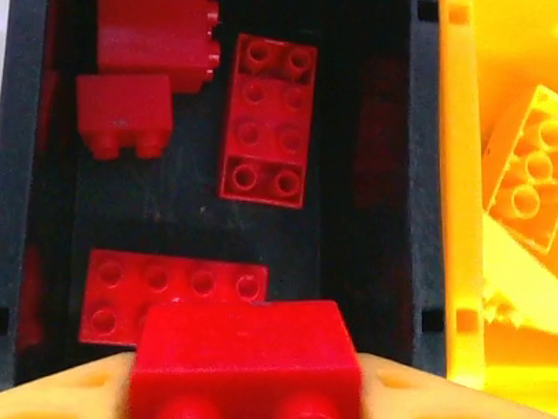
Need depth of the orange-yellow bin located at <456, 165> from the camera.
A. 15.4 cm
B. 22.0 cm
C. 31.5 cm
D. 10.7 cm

A. 15.4 cm

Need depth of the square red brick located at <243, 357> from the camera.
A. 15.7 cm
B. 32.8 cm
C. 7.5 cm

C. 7.5 cm

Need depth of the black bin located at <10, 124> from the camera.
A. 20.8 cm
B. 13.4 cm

B. 13.4 cm

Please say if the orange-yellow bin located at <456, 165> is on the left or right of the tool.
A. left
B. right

B. right

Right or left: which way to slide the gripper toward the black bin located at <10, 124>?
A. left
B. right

A. left

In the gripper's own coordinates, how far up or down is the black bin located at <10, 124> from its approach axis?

1.9 cm up

